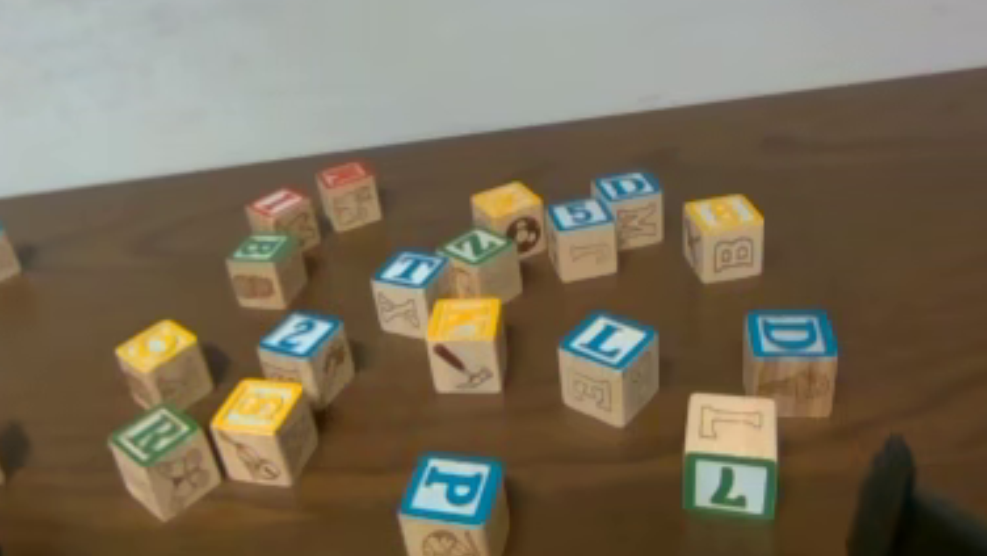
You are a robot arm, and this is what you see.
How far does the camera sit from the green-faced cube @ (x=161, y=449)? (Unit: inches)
13.0
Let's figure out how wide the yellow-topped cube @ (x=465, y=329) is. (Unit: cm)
3.2
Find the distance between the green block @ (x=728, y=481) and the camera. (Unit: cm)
28.9
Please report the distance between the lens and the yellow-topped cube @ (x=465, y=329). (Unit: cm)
36.5
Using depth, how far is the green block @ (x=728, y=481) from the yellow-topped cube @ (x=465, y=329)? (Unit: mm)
123
